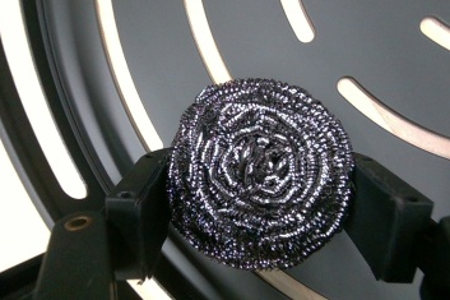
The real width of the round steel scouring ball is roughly 46mm.
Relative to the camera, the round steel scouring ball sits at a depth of 68mm.
